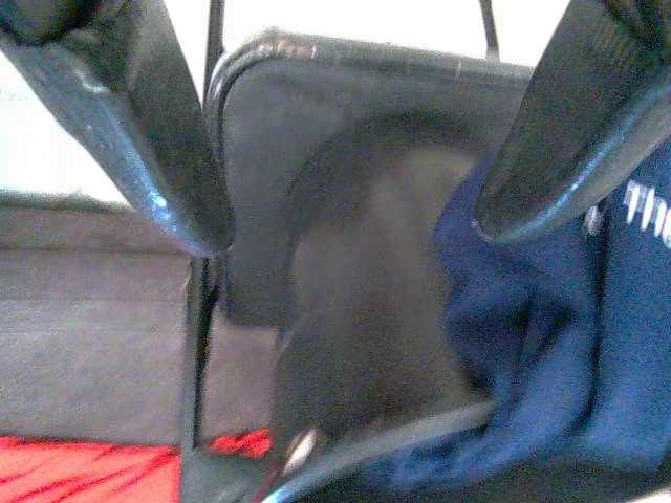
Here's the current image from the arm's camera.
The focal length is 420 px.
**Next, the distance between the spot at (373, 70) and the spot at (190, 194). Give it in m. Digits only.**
0.280

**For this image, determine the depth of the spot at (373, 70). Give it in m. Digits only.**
0.317

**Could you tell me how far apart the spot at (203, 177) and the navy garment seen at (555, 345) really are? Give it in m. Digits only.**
0.120

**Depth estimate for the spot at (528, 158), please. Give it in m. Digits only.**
0.081

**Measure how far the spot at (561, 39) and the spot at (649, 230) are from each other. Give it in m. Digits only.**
0.100

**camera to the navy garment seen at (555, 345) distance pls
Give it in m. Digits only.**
0.136

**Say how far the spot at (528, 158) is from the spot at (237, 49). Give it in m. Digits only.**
0.272

